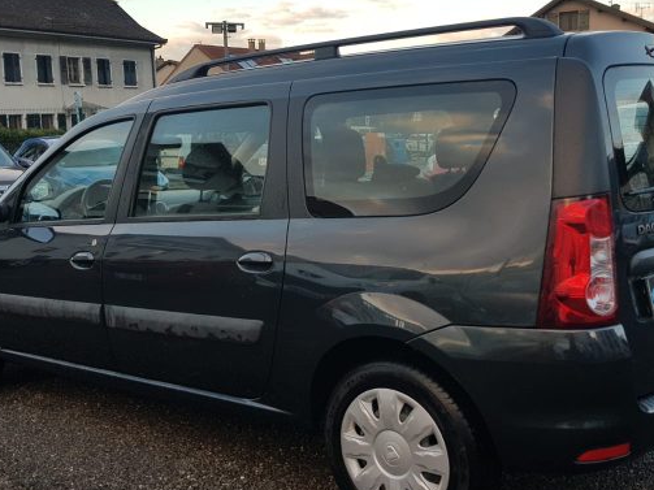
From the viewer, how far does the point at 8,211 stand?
14.4 feet

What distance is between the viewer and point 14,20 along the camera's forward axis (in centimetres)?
4117

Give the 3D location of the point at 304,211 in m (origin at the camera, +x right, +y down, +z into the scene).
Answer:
(-0.09, -0.13, 3.18)

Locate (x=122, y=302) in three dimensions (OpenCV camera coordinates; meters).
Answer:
(-0.93, 0.26, 3.77)

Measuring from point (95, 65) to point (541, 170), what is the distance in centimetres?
4574

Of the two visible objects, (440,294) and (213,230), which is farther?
(213,230)

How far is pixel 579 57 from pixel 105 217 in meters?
2.29

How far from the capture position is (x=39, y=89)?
138 ft

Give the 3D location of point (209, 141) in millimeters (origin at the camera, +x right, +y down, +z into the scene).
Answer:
(-516, -459, 3612)

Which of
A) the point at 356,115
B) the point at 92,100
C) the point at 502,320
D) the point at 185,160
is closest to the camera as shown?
the point at 502,320

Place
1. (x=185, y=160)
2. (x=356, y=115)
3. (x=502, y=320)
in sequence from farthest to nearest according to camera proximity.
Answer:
(x=185, y=160) → (x=356, y=115) → (x=502, y=320)

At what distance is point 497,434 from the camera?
274 centimetres

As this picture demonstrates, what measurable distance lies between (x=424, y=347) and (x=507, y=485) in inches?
39.2

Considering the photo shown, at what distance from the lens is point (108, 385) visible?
401 centimetres

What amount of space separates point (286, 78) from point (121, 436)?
1.95m

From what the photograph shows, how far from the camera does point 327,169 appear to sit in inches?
125

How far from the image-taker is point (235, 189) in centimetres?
345

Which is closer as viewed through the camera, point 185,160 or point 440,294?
point 440,294

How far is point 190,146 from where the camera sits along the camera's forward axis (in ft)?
12.1

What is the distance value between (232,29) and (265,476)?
22.6 m

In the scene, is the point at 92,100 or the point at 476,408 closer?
the point at 476,408

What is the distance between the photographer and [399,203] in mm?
2911

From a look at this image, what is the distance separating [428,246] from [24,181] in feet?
8.37
